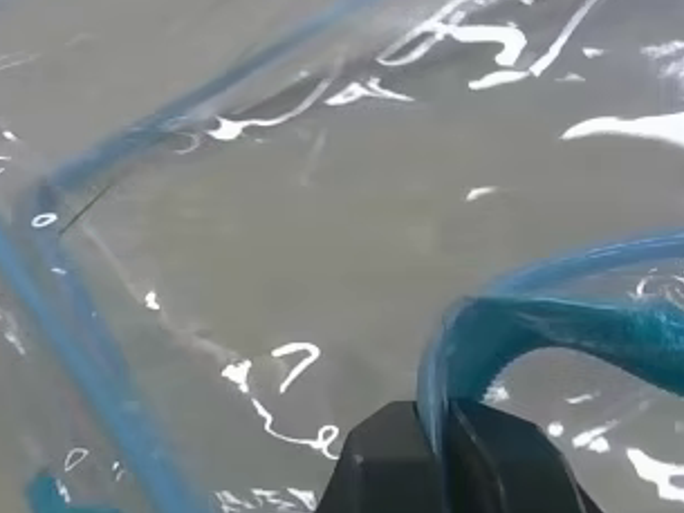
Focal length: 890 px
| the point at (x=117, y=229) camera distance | 0.212m |
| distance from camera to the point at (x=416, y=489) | 0.071m |
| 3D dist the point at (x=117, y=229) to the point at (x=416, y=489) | 0.154m |
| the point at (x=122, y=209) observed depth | 0.216m |
